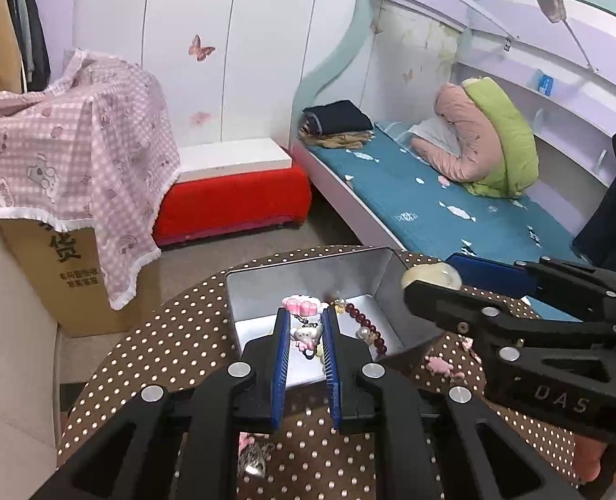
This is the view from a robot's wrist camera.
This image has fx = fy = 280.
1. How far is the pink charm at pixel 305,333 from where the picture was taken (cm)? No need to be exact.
It's about 13 cm away.
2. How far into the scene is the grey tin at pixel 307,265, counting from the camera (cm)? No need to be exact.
I'd estimate 22 cm.
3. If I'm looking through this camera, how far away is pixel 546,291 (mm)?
It's about 120 mm away.
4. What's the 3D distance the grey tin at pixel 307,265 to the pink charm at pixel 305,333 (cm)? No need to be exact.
About 10 cm apart.
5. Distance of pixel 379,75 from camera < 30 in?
No
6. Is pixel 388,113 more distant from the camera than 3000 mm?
No
